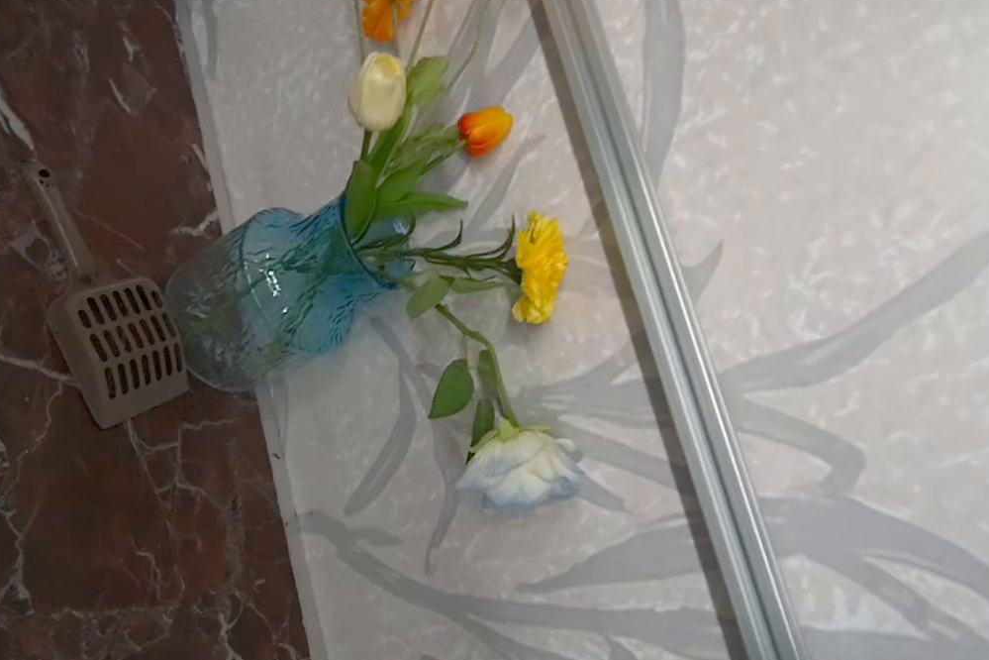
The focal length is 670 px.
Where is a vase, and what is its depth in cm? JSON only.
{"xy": [273, 290], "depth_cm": 53.7}
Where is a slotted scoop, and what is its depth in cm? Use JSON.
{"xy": [115, 331], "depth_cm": 50.4}
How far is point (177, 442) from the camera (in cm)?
54.5
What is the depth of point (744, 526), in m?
0.411
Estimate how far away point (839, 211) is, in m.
0.422
